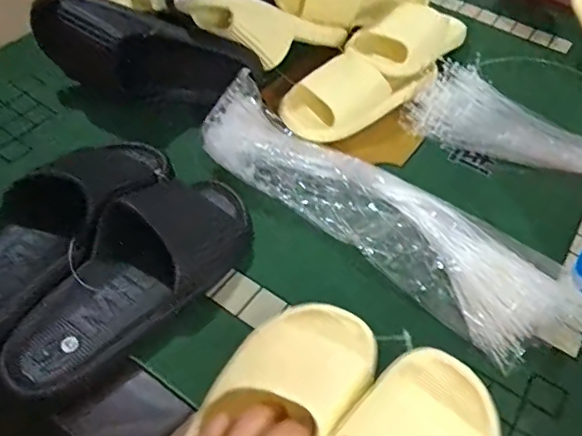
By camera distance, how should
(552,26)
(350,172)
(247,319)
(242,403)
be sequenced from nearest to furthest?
(242,403) < (247,319) < (350,172) < (552,26)

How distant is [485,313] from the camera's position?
46.6 cm

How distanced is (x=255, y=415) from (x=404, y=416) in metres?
0.110

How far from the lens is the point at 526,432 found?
430mm

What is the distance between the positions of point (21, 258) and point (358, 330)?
0.311m

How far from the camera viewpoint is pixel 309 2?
2.500ft

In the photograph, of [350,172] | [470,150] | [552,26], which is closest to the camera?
[350,172]

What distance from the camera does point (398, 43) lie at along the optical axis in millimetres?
692

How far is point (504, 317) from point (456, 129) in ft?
0.949

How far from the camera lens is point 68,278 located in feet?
1.540

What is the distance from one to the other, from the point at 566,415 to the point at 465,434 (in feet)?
0.412

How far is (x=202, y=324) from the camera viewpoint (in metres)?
0.468

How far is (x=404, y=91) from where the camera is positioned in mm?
684

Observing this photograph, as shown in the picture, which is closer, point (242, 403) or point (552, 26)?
point (242, 403)

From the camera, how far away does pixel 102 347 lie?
43.5cm

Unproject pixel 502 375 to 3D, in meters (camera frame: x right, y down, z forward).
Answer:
(0.181, 0.135, 0.447)

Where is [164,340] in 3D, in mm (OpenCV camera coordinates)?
(-108, 105, 453)

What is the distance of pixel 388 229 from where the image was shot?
0.526m

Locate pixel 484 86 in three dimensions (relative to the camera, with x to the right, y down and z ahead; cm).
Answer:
(26.9, -18.3, 72.3)

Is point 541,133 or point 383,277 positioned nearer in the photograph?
point 383,277

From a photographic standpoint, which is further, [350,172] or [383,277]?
[350,172]

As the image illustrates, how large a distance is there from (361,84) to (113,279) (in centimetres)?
37.9
